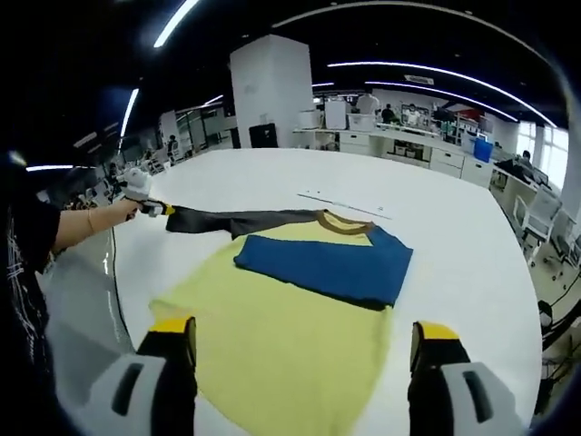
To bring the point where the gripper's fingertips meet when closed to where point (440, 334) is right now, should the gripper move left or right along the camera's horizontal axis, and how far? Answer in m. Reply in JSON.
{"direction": "right", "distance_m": 0.065}

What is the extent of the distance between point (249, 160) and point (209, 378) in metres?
1.107

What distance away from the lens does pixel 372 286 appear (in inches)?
10.62

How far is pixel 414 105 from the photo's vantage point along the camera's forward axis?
407.7 centimetres

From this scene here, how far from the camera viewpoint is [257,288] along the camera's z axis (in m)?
0.296

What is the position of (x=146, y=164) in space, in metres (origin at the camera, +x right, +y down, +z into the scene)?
(-4.024, -1.787, 3.580)

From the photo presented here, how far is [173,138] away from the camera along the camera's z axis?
14.876 feet

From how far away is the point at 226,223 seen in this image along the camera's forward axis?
45.8 cm

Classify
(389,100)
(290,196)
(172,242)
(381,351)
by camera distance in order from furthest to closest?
(389,100) > (290,196) > (172,242) > (381,351)

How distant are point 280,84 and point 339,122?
4.004 feet

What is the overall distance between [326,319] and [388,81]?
22.149ft

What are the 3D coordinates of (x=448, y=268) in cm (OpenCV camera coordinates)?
(28.4, 6.8, 28.4)

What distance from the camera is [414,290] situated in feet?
0.858

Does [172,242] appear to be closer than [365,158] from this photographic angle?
Yes

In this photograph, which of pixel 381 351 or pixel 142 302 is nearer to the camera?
pixel 381 351

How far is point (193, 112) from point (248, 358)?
22.763 feet

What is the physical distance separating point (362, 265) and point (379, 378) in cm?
18.8

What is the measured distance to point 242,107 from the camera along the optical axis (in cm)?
261.5

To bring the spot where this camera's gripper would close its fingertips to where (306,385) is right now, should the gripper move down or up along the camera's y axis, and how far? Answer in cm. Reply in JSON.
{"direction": "down", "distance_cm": 11.9}

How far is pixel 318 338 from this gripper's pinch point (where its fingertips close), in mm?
123

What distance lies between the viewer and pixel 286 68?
2.226 meters

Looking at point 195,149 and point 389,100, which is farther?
point 195,149

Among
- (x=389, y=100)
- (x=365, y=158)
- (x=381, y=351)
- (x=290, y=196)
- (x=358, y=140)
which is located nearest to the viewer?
(x=381, y=351)

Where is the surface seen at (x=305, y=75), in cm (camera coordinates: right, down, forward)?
(9.3, -277.4, 253.9)

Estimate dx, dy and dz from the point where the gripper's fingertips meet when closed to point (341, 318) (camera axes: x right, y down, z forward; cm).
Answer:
(4.6, 6.2, 11.3)

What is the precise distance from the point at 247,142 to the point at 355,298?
3292 millimetres

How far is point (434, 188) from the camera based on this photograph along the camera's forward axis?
1.920 feet
